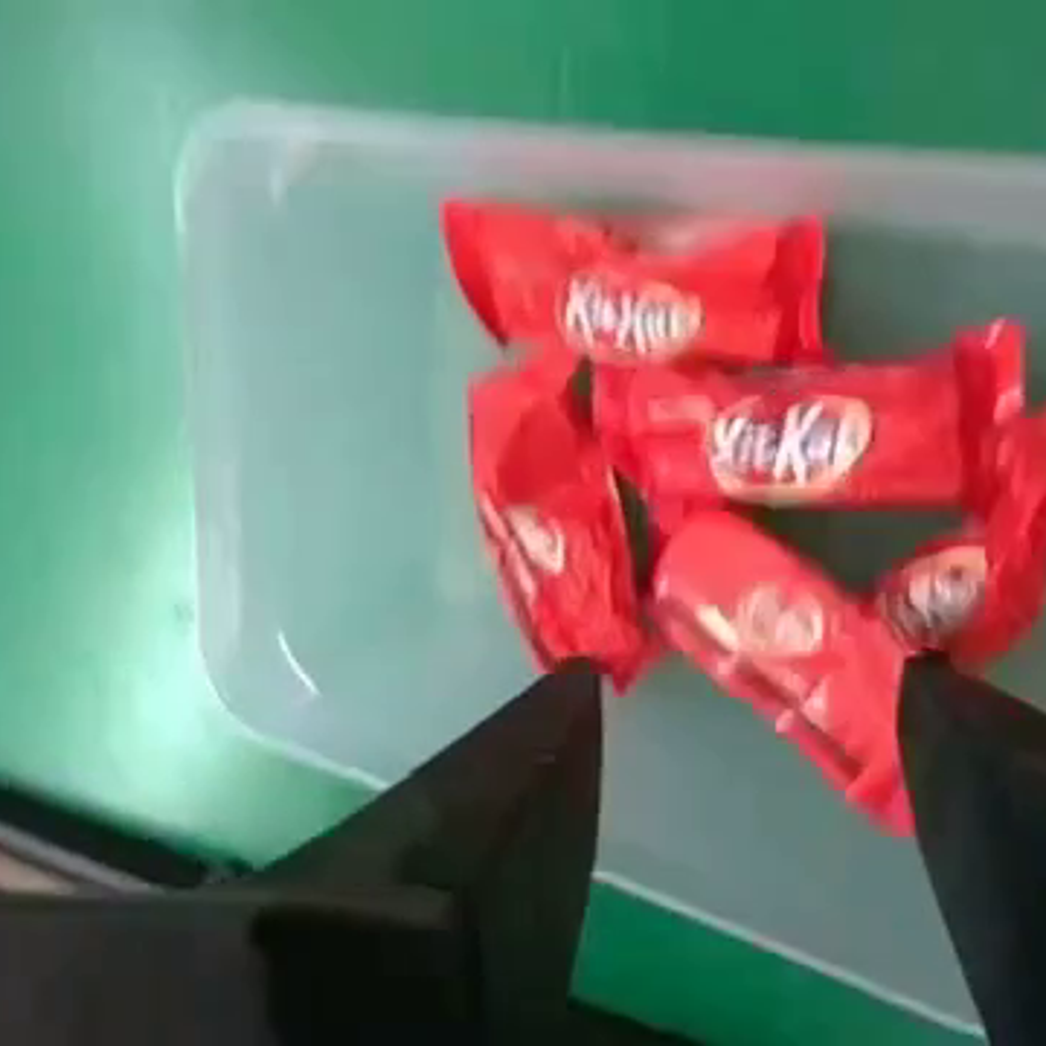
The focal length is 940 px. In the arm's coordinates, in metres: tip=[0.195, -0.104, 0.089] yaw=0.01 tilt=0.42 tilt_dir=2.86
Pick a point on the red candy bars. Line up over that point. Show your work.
Red candy bars: at (736, 524)
Where the gripper would land: (897, 533)
Offset right in the image ≈ -0.028 m
Offset up in the image ≈ 0.003 m
Image right, in the arm's axes = (cos(yaw), sin(yaw)) = (cos(0.01), sin(0.01)) = (1.000, 0.010)
Image up, in the arm's axes = (-sin(yaw), cos(yaw)) = (-0.010, 1.000)
Move = offset right × image right + offset up × image up = -0.028 × (1.000, 0.010) + 0.003 × (-0.010, 1.000) = (-0.028, 0.003) m
Goal = tip + move = (0.195, -0.104) + (-0.028, 0.003) = (0.167, -0.101) m
Length of the move = √((-0.028)² + 0.003²) = 0.028 m
Lined up before the move (within 0.02 m)? 0.028 ≥ 0.02, so no
